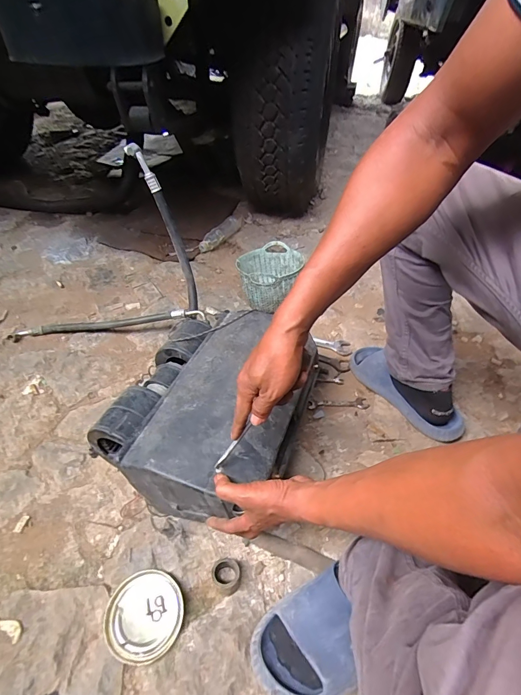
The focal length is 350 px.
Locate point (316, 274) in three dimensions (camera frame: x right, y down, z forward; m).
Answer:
(0.058, -0.076, 0.371)

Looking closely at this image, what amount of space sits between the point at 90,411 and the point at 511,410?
92.5 cm

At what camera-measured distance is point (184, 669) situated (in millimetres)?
456

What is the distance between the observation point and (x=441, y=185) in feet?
1.148

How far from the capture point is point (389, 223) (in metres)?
0.357

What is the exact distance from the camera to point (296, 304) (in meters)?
0.378

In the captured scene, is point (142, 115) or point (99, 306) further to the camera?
point (99, 306)

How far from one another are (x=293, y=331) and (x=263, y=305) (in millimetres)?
598

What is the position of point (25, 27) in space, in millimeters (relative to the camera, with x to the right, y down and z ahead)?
(-384, -522, 578)

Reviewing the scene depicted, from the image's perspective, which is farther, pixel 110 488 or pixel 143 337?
pixel 143 337

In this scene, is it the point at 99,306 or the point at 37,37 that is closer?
the point at 37,37

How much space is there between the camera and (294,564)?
55.6cm

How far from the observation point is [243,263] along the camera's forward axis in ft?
3.393

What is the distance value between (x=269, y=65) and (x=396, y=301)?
731 millimetres

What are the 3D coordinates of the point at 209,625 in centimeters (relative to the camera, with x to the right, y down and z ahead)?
(-7.1, 38.4, 48.9)

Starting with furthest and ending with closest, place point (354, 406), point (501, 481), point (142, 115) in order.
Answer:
1. point (142, 115)
2. point (354, 406)
3. point (501, 481)

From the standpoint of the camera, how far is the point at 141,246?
4.012 feet

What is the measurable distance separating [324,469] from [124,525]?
0.365 meters

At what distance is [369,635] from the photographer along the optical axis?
27.1cm

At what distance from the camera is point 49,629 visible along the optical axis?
1.569 ft

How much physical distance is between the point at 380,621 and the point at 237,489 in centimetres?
19.8

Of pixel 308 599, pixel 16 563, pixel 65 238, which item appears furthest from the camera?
pixel 65 238

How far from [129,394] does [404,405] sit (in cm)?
54.1
